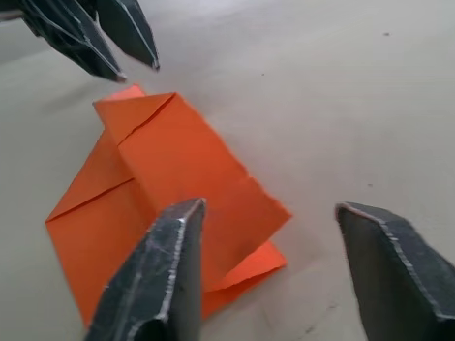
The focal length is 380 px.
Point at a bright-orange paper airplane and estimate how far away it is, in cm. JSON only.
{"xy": [157, 158], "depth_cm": 15.8}
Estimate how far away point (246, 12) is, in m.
0.29
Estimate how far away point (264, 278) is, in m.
0.14
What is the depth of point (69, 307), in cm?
14.5
